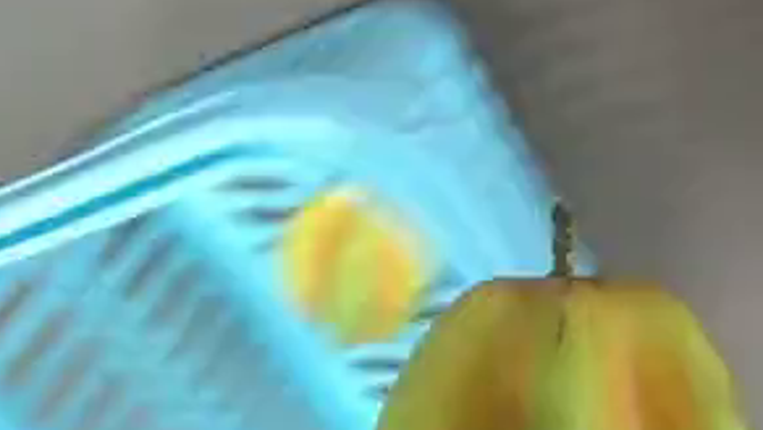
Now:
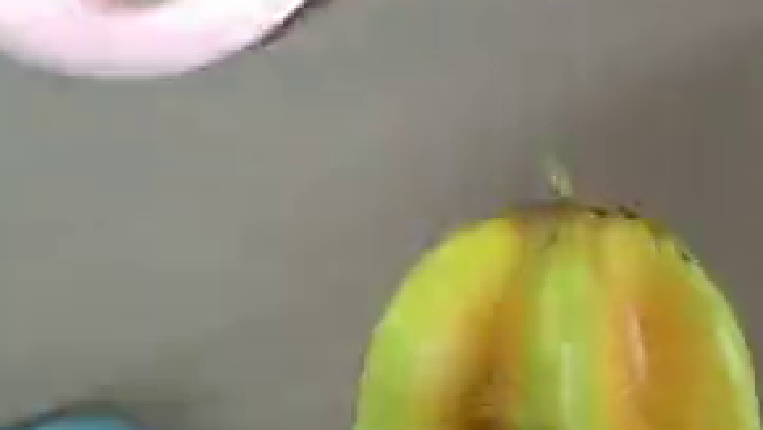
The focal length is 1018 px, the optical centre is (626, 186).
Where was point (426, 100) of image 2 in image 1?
out of view
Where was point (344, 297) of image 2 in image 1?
out of view
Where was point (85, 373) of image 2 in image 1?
out of view
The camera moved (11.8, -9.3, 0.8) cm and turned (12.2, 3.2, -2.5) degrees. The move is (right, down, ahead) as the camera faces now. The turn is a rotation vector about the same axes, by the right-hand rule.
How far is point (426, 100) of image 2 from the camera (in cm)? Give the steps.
Match in image 1: out of view, so can't triangulate
Depth by eye ≈ 40.8 cm
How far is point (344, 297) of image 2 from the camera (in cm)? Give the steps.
Match in image 1: out of view, so can't triangulate
Depth by eye ≈ 43.8 cm
